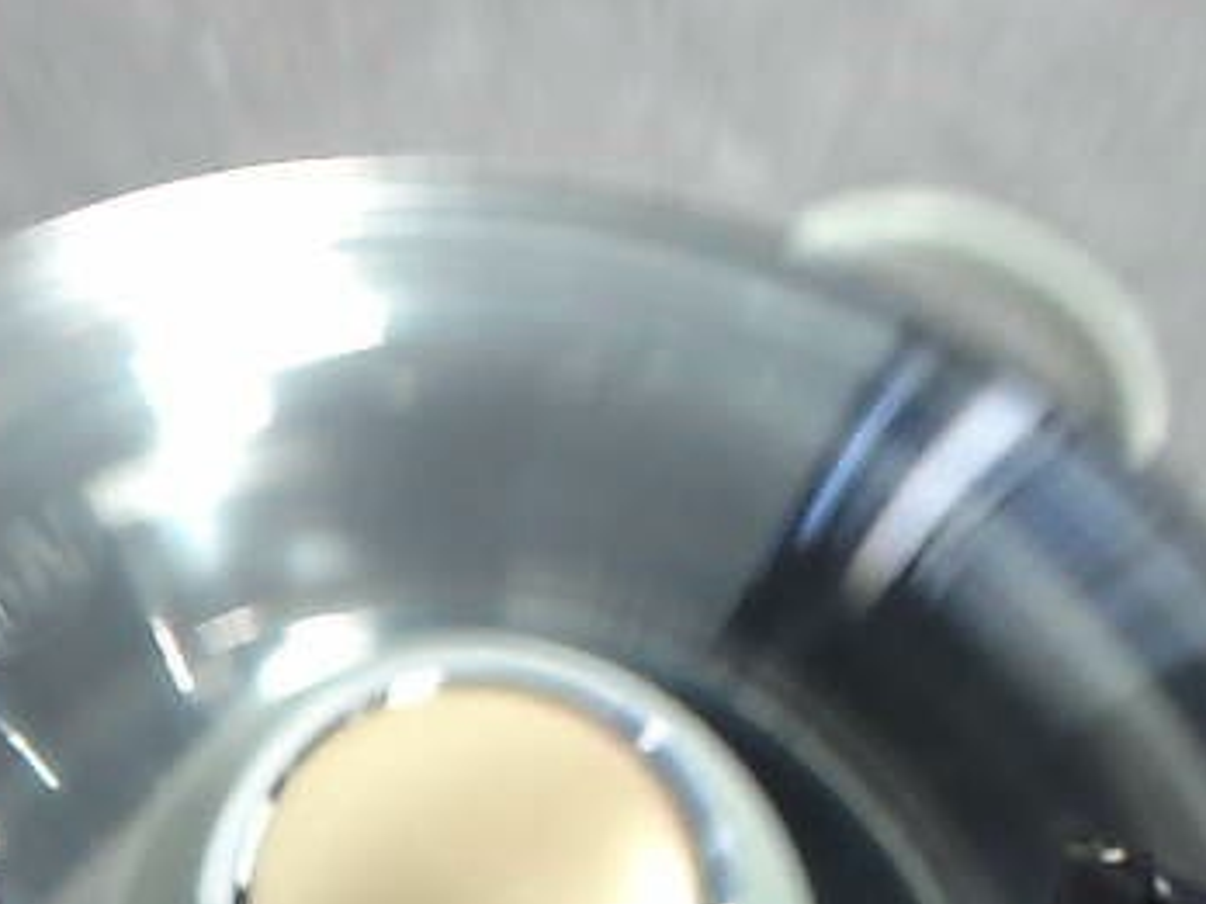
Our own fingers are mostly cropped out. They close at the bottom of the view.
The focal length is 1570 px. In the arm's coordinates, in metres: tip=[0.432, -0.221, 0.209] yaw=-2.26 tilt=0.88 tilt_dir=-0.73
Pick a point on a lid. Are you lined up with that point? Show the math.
Lid: pixel (71, 569)
Going straight down, the gripper lands at: (529, 899)
Error right in the picture: about -0.064 m
Error up in the picture: about 0.072 m
Picture right, in the arm's axes = (cos(yaw), sin(yaw)) = (cos(-2.26), sin(-2.26)) = (-0.636, -0.772)
Picture up, in the arm's axes = (-sin(yaw), cos(yaw)) = (0.772, -0.636)
Move = error right * picture right + error up * picture up = -0.064 * (-0.636, -0.772) + 0.072 * (0.772, -0.636) = (0.096, 0.004) m
New position = tip + move = (0.432, -0.221) + (0.096, 0.004) = (0.528, -0.217) m
Distance to move = sqrt(0.096^2 + 0.004^2) = 0.096 m
Lined up (within 0.02 m)? 0.096 >= 0.02, so no
